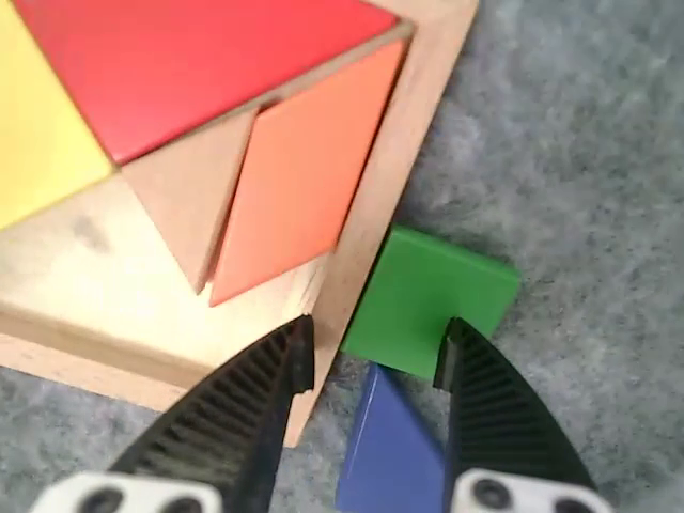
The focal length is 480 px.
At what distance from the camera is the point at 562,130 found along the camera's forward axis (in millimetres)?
114

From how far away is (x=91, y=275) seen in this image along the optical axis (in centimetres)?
12.7

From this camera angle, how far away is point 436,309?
11.9 cm

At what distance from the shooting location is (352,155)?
0.11 meters

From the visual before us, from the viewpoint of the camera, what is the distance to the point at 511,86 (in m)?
0.11

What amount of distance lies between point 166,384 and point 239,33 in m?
0.09

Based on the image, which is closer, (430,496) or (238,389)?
(238,389)

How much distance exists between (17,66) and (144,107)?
27 mm

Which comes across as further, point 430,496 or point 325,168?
point 430,496

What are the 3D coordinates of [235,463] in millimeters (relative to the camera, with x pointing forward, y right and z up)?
(80, -17, -35)

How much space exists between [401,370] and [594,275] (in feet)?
0.18

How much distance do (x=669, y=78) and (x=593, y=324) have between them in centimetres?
6.3

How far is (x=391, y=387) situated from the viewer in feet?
0.43

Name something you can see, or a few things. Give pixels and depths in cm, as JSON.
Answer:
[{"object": "green square", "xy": [433, 293], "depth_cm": 11.8}, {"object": "table", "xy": [577, 160], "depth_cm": 11.6}, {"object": "tray", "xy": [397, 203], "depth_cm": 11.0}]

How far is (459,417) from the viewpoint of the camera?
90 millimetres

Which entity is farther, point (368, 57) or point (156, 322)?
point (156, 322)

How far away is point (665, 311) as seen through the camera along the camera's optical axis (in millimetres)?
129

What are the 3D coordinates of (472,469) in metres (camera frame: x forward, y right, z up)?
(0.076, 0.021, -0.034)
